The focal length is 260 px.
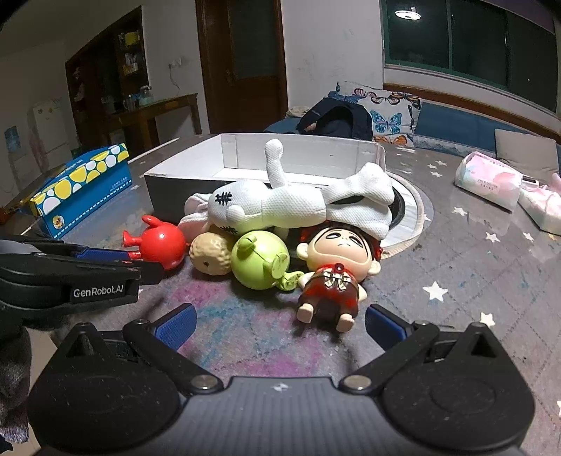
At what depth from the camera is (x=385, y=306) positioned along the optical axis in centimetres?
20.0

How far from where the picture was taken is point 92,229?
34.4 centimetres

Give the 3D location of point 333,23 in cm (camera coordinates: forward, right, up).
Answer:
(143.5, 40.5, 168.8)

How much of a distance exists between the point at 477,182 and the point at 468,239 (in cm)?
15.2

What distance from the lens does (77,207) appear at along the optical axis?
1.169ft

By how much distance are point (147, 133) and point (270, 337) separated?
2201 mm

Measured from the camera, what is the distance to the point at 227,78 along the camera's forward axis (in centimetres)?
220.1

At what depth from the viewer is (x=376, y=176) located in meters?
0.193

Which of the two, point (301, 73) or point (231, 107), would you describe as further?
point (231, 107)

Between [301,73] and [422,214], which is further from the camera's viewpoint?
[301,73]

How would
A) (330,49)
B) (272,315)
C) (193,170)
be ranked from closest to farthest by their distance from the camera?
(272,315), (193,170), (330,49)

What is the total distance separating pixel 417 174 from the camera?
42.2cm

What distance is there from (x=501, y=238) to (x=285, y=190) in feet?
0.976

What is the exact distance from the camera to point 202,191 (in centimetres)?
28.2

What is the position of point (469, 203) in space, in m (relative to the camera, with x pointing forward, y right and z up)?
(0.331, 0.299, 0.064)

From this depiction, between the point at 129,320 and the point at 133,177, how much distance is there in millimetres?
435

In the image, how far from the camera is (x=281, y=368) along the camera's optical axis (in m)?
0.165

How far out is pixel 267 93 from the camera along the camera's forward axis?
2147 mm

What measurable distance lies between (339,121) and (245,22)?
1663mm

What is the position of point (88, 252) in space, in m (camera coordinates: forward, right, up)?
(0.163, -0.149, -0.007)

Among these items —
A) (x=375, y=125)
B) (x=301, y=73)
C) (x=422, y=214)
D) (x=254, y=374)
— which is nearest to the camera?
(x=254, y=374)

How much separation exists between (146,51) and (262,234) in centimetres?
323.1
